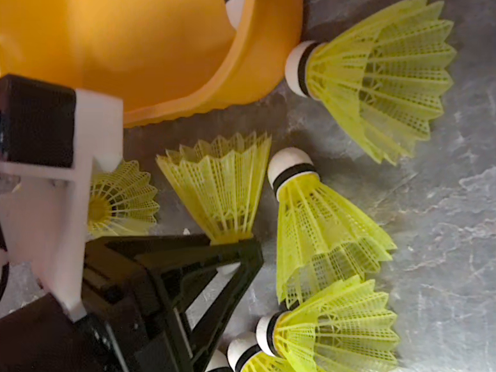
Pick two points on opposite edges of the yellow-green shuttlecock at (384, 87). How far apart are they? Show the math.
Real size ≈ 6.3 cm
Endpoints: (358, 24), (412, 154)
Apparent size = √((412 - 358)² + (154 - 24)²) = 141 px
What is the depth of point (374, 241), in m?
0.221
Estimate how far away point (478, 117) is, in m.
0.199
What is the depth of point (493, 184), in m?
0.199
